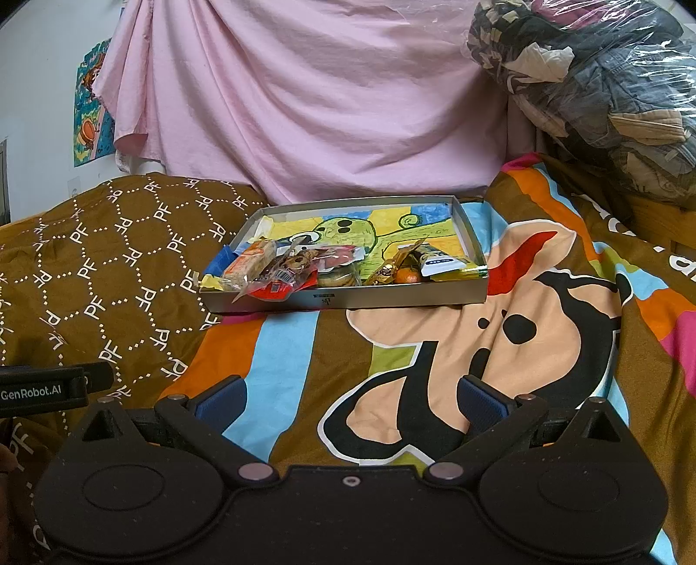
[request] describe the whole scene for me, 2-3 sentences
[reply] A shallow box with a colourful cartoon-style lining sits on a brown patterned blanket with a big cartoon figure, holding several packaged items at its front. Pink fabric hangs behind it, with a clear plastic bag stuffed with cloth at the upper right and a bright picture on the wall at the left. A black two-fingered gripper with blue pads is in the foreground.
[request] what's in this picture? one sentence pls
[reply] A black gripper faces a shallow box of small packaged items set on a colourful cartoon blanket, with pink cloth draped behind.
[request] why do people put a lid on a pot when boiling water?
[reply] The lid traps heat so the water boils faster.
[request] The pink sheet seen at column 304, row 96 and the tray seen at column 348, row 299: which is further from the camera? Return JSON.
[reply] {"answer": "pink sheet"}
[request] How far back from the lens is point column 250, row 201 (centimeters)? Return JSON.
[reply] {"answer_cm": 56.2}
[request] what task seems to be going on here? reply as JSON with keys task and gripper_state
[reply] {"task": "probably picking or sorting packaged items in a shallow box", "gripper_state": "open, not holding anything"}
